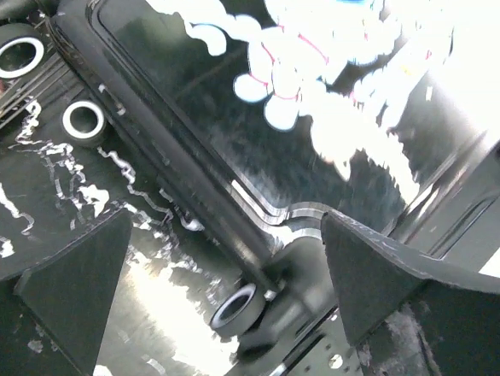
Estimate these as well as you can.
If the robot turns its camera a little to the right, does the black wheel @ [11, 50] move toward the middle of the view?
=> no
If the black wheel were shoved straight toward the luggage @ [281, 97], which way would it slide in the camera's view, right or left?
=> right
